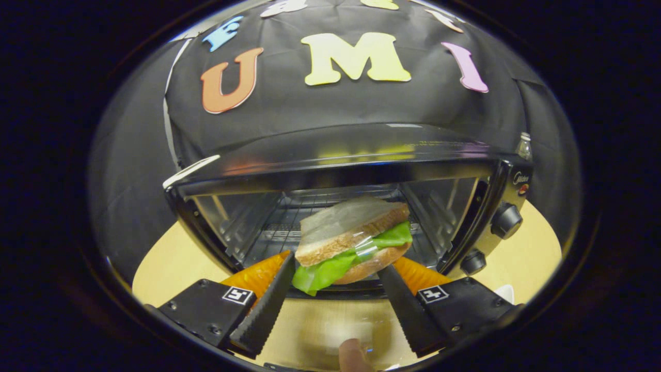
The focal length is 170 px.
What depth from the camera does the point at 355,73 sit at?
39.1cm

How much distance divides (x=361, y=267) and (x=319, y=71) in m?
0.56

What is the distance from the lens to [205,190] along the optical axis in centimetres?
11.7

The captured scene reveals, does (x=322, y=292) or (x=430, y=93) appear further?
(x=430, y=93)

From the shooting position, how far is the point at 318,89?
0.41 meters

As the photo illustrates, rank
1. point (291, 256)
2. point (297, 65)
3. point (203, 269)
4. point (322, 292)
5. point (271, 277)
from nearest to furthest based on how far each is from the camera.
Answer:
point (271, 277) → point (291, 256) → point (322, 292) → point (203, 269) → point (297, 65)

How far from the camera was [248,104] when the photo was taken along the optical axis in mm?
424

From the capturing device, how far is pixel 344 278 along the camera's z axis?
0.378 ft

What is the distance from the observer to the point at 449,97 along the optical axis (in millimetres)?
386

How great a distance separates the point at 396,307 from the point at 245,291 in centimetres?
9.7

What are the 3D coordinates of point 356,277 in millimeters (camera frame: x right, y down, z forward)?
(19, 80, 115)

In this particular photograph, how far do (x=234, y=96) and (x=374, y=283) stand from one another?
66.5cm

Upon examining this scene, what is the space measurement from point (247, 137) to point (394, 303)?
1.900ft

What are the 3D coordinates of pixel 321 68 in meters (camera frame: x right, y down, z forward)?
(-0.033, -0.421, 0.384)

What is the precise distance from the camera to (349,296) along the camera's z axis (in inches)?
6.87

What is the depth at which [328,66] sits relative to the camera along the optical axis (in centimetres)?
37.9

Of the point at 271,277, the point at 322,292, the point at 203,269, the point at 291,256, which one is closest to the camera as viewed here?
the point at 271,277

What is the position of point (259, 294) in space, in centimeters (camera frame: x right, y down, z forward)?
(-4.5, 7.3, 7.5)

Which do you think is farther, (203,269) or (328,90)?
(328,90)

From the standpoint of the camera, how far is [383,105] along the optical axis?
0.44m

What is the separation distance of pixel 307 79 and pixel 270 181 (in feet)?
1.56

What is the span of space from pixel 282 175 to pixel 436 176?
10.0 cm

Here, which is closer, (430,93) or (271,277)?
(271,277)
